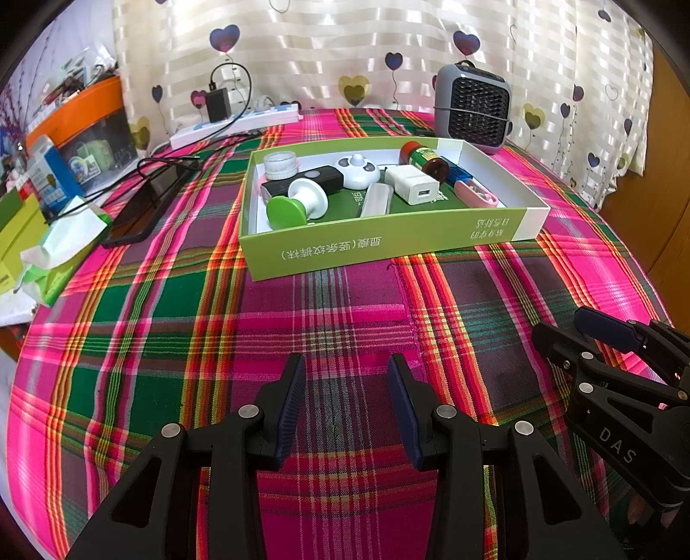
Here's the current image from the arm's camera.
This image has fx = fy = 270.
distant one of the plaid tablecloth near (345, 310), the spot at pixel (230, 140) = The spot at pixel (230, 140).
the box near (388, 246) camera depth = 160 mm.
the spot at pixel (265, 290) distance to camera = 157 mm.
